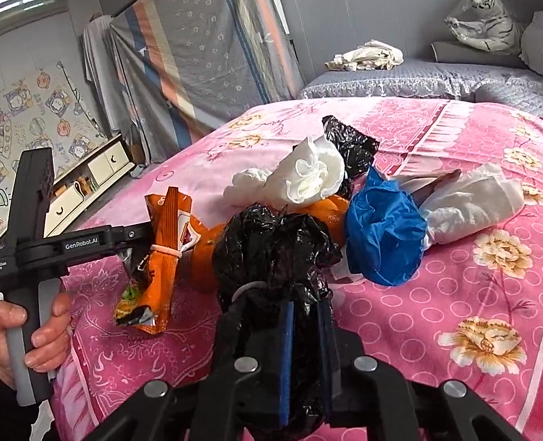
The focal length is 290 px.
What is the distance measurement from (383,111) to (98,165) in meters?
2.94

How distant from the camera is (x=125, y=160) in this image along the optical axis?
2.91m

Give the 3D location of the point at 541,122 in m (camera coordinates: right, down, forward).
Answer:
(0.422, -0.166, 0.295)

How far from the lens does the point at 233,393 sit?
65mm

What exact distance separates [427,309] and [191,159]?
50.8cm

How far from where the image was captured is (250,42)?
1809mm

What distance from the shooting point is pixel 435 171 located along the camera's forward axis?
27.4 centimetres

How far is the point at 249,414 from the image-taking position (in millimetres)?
62

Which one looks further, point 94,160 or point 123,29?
point 94,160

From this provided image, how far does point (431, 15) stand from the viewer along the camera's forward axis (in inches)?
61.95

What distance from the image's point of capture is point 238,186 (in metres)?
0.33

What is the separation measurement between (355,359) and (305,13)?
258.6 cm

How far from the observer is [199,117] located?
2.35m

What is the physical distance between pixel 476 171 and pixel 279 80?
198.6 cm

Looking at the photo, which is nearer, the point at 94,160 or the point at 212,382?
the point at 212,382

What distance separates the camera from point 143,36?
2024 mm

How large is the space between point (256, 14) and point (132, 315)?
82.71 inches

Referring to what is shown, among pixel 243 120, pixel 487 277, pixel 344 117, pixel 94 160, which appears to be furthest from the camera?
pixel 94 160

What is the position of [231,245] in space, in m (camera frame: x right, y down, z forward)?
(-0.024, 0.015, 0.174)

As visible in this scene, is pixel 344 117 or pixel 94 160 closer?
pixel 344 117

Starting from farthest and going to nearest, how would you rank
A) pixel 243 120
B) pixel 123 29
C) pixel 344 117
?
pixel 123 29 → pixel 243 120 → pixel 344 117

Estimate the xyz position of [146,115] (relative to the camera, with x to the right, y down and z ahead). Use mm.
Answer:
(-1229, -1018, 2537)

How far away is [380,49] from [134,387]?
203.9cm
